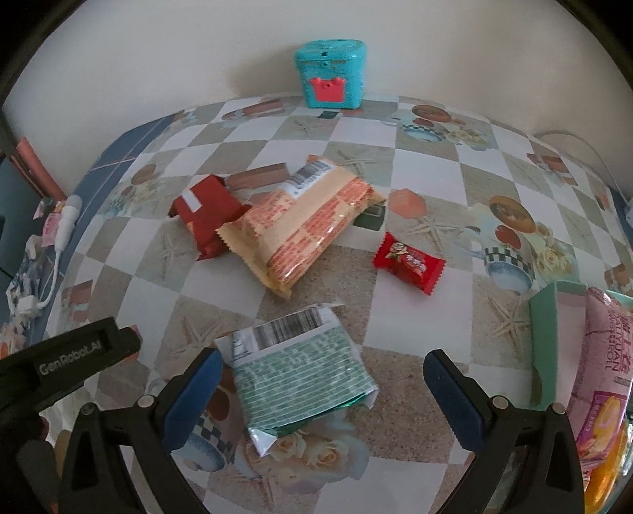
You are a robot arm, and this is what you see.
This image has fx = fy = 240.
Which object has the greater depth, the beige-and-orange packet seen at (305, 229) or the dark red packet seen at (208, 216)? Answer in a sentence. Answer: I'd go with the dark red packet.
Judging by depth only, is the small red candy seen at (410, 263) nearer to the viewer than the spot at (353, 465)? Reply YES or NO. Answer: NO.
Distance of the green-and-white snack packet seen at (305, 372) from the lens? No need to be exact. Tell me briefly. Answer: 102mm or so.
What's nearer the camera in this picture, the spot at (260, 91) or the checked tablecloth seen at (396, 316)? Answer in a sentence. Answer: It looks like the checked tablecloth seen at (396, 316) is nearer.
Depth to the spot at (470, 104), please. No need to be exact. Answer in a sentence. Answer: It's roughly 230mm from the lens.
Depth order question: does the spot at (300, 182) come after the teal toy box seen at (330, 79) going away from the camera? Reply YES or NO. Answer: NO.
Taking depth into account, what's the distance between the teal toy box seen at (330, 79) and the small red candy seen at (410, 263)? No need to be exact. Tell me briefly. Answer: Roughly 233mm in a straight line.
